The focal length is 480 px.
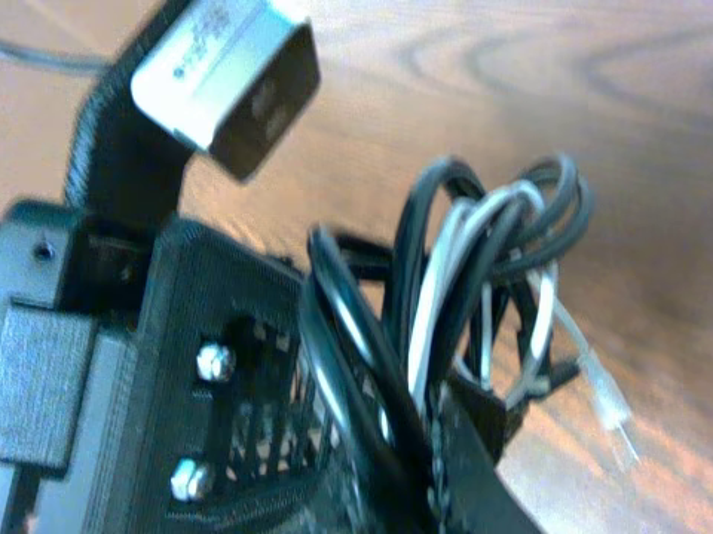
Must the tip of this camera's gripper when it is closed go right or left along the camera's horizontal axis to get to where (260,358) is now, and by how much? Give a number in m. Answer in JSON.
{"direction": "left", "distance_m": 0.027}

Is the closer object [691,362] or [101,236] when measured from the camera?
[101,236]

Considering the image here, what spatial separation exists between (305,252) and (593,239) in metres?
0.252

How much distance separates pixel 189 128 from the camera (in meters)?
0.118

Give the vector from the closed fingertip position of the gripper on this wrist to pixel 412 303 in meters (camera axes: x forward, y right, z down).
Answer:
(0.004, 0.004, -0.027)

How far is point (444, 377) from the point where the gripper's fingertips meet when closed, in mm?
16

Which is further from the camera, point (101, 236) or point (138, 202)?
point (138, 202)

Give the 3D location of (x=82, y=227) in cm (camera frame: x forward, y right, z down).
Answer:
(9.1, -4.9, -0.7)

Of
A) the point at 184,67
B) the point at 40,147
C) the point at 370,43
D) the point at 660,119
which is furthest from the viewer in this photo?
the point at 40,147

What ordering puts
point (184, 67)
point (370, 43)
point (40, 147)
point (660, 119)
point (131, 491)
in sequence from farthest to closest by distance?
1. point (40, 147)
2. point (370, 43)
3. point (660, 119)
4. point (184, 67)
5. point (131, 491)

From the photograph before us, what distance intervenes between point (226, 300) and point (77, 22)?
84.5cm

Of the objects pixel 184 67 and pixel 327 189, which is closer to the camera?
pixel 184 67

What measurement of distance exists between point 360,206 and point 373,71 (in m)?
0.170

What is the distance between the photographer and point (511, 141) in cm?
35.5

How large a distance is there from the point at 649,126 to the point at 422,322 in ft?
0.916

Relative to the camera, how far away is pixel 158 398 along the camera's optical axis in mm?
83

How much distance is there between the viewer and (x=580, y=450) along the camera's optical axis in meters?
0.244

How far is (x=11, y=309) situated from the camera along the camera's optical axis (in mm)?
86

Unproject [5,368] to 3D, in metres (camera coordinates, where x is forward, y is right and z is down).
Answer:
(0.085, -0.059, 0.017)

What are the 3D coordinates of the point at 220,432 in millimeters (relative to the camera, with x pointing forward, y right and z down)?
(94, -25, 31)

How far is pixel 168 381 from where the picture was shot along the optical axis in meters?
0.084

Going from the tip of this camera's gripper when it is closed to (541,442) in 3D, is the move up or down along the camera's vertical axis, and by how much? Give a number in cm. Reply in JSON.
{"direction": "down", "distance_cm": 6.2}

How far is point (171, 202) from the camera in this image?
132mm

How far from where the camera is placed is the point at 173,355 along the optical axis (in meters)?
0.084

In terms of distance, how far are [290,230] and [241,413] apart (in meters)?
0.385

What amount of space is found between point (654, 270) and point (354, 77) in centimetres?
37.4

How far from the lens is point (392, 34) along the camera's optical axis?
510 millimetres
